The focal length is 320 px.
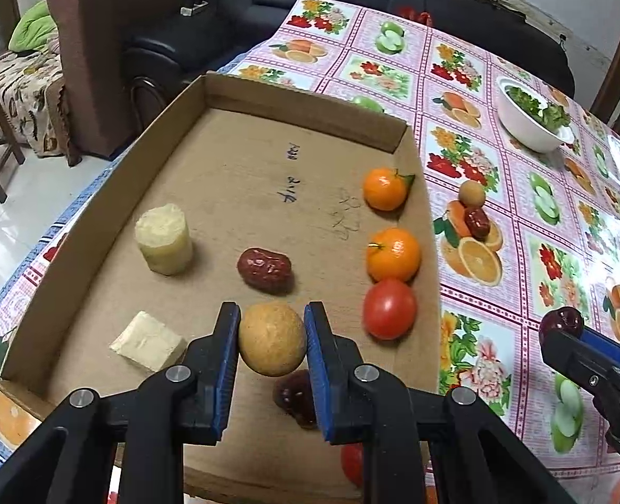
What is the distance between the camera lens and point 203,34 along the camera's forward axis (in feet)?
3.46

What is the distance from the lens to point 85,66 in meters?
0.84

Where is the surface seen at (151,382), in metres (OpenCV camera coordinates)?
(-0.040, 0.035, 0.072)

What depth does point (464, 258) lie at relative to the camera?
0.25 m

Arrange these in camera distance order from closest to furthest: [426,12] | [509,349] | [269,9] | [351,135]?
[509,349] → [351,135] → [426,12] → [269,9]

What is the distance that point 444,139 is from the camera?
0.34 metres

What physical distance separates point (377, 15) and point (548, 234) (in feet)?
1.47

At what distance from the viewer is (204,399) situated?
0.240ft

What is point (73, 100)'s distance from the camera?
97.8 cm

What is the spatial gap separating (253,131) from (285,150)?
3.9cm

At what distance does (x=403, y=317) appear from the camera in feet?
0.57

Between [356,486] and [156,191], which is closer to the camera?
[356,486]

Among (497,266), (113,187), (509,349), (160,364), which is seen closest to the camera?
(160,364)

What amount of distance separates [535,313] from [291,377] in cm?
21.9

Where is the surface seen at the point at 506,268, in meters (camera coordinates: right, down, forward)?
(0.175, 0.017, 0.249)

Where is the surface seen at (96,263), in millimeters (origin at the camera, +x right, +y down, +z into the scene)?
(-133, 9, 171)

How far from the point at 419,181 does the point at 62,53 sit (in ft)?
4.46

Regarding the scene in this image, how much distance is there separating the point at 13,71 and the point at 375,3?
6.522 feet

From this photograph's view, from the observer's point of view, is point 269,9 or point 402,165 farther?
point 269,9

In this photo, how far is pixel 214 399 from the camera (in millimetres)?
73

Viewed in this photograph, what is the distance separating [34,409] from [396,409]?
0.492 ft

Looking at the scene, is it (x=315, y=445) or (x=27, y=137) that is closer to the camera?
(x=315, y=445)

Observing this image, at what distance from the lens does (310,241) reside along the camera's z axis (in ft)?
0.72
